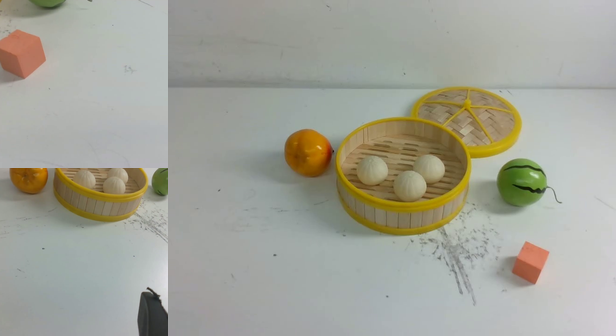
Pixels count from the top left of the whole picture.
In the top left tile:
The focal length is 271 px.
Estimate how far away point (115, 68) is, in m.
0.32
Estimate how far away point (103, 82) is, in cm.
29.8
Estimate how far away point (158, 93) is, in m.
0.28
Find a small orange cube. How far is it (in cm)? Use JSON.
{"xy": [20, 53], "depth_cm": 28.5}
